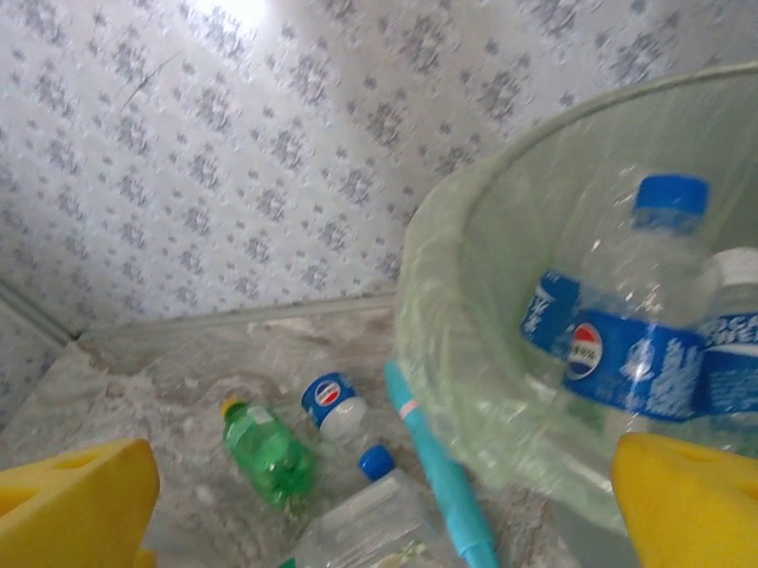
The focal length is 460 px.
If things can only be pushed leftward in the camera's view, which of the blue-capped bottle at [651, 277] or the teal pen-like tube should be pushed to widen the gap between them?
the teal pen-like tube

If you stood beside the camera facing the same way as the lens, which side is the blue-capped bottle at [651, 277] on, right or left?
right

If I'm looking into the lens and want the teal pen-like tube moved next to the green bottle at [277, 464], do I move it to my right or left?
right

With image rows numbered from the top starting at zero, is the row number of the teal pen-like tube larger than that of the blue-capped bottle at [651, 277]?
yes

